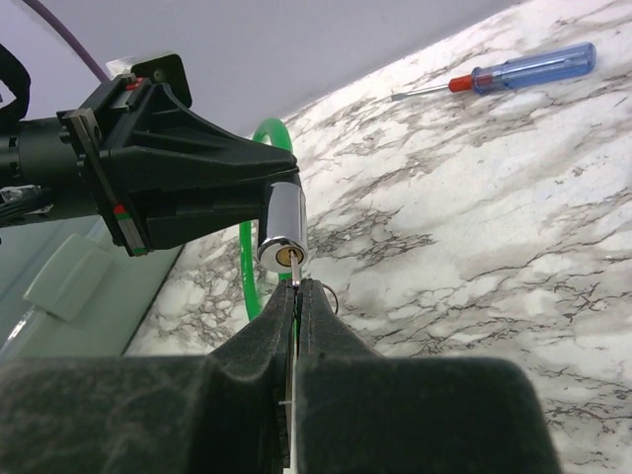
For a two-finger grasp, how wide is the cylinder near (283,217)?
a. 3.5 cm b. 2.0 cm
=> b. 2.0 cm
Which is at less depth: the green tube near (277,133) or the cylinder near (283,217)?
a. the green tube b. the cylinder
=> b. the cylinder
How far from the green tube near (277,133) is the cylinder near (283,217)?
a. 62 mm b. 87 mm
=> b. 87 mm
